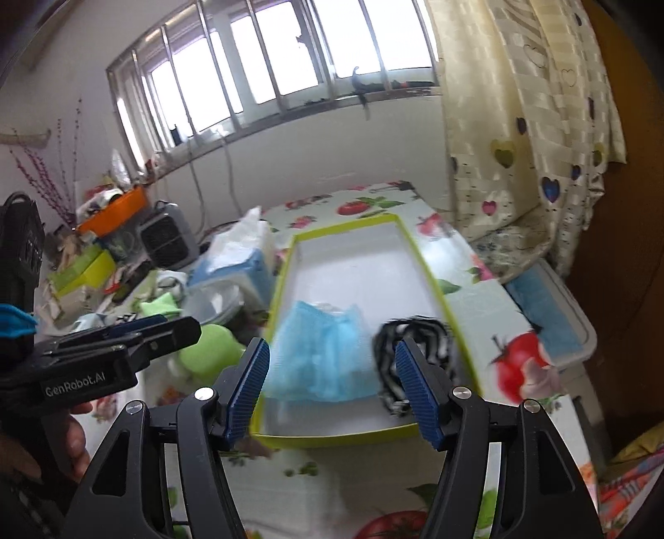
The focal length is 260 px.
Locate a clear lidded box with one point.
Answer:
(548,307)

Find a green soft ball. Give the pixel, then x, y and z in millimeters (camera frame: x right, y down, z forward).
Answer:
[207, 349], at (-96, 56, 179)

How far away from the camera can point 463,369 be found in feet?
0.512

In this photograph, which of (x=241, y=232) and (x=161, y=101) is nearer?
(x=241, y=232)

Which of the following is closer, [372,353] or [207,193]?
[372,353]

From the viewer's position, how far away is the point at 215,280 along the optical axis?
262mm

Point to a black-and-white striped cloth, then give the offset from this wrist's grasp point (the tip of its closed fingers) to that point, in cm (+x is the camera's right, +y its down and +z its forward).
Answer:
(433,339), offset (7.1, 0.6, 3.5)

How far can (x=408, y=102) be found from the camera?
50.8 centimetres

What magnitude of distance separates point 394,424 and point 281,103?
2.318 feet

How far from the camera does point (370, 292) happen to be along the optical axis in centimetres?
27.3

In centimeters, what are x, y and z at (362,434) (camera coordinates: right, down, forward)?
(1.9, 9.1, 12.8)

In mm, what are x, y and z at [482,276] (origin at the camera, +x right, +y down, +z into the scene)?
(162, -2, 237)

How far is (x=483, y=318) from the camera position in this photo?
0.666 ft

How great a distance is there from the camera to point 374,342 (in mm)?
193

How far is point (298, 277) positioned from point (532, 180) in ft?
1.947

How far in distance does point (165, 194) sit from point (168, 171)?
0.083 m

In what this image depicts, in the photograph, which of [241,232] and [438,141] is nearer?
[241,232]

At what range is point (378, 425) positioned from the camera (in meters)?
0.157

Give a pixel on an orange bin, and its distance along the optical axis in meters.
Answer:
(115, 208), 0.560 meters

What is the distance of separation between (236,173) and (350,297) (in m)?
0.582

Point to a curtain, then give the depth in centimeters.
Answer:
(518, 125), 39.1 centimeters

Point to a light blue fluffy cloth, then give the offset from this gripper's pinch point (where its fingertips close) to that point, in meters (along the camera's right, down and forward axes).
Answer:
[323, 356], offset (-0.006, 0.026, 0.068)

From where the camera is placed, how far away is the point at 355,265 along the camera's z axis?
12.62 inches
